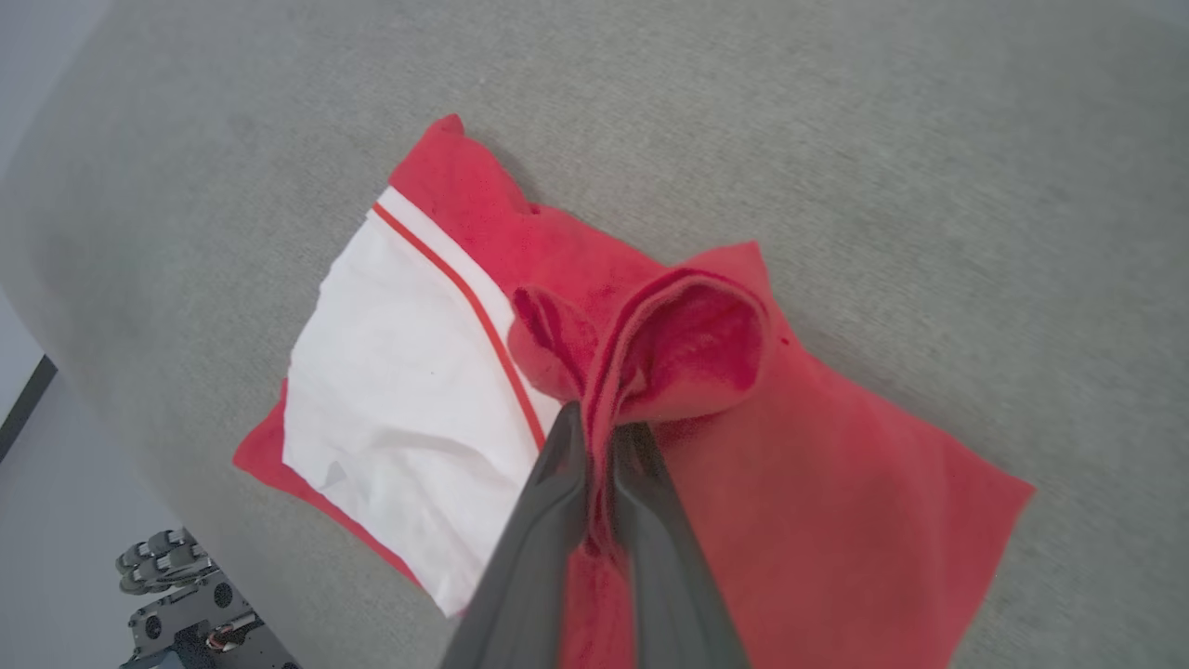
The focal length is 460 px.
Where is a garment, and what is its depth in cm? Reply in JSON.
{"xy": [897, 542], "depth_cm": 14.7}
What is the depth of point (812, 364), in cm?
15.8
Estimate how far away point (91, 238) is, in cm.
28.9
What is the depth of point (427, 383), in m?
0.177
